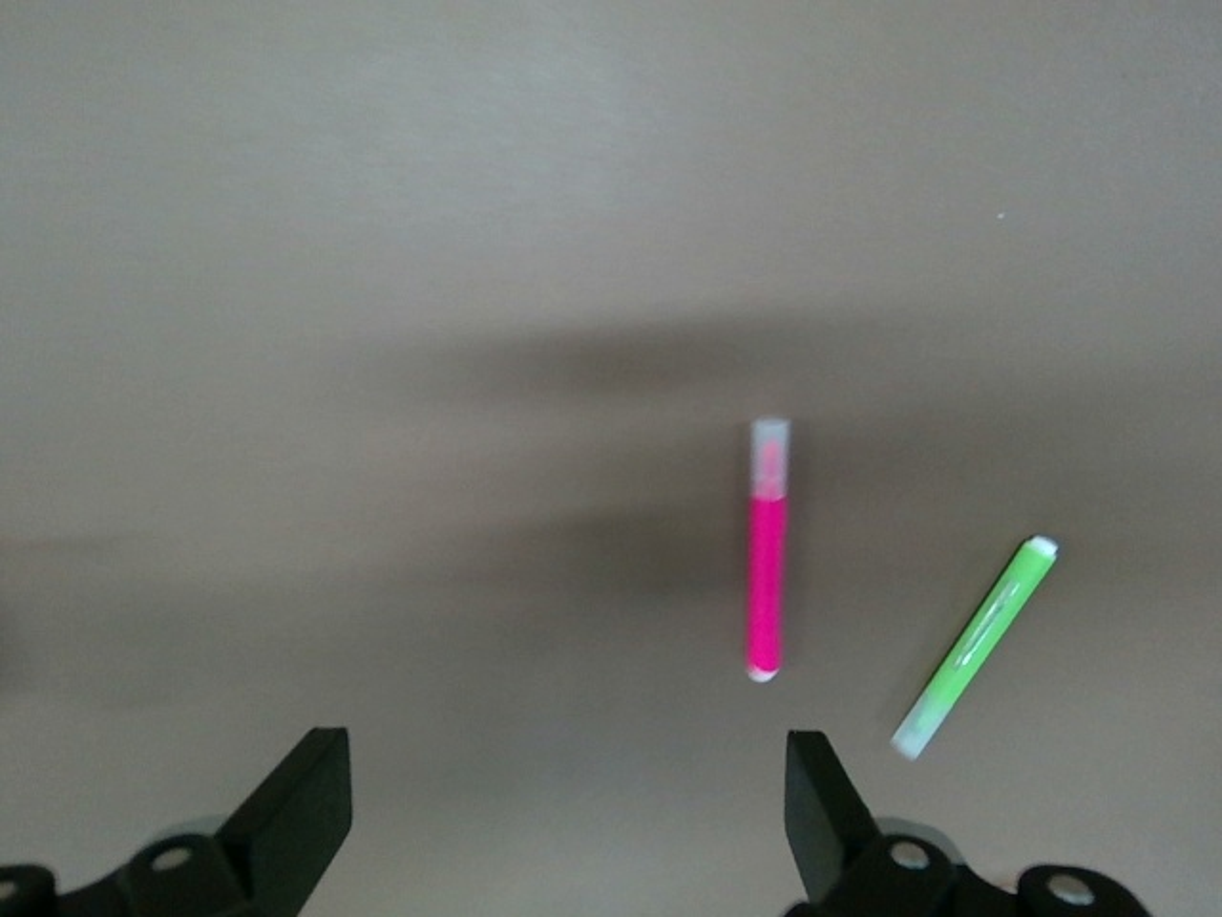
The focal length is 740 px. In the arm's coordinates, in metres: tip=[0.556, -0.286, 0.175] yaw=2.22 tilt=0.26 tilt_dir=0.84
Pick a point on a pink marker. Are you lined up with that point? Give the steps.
Pink marker: at (770, 430)
Going straight down, the gripper lands at: (572, 470)
Error right in the picture ≈ 0.088 m
Error up in the picture ≈ 0.017 m
Picture right, in the arm's axes = (cos(yaw), sin(yaw)) = (cos(2.22), sin(2.22)) = (-0.605, 0.797)
Picture up, in the arm's axes = (-sin(yaw), cos(yaw)) = (-0.797, -0.605)
Move = error right × picture right + error up × picture up = 0.088 × (-0.605, 0.797) + 0.017 × (-0.797, -0.605) = (-0.067, 0.060) m
Target = tip + move = (0.556, -0.286) + (-0.067, 0.060) = (0.489, -0.226) m
Distance to move = √((-0.067)² + 0.060²) = 0.090 m
Lined up (within 0.02 m)? 0.090 ≥ 0.02, so no
